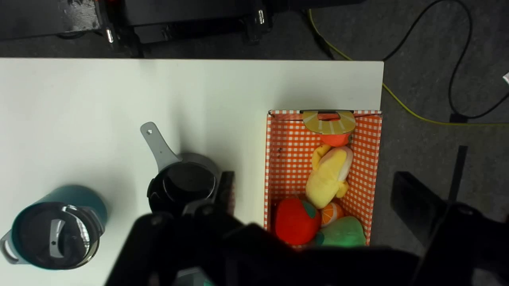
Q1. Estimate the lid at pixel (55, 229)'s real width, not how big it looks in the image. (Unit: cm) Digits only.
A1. 12.3

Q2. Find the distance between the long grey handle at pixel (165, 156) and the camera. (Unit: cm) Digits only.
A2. 44.1

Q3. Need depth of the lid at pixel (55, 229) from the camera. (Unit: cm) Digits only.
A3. 42.1

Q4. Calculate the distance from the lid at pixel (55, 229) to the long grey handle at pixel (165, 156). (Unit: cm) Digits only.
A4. 18.5

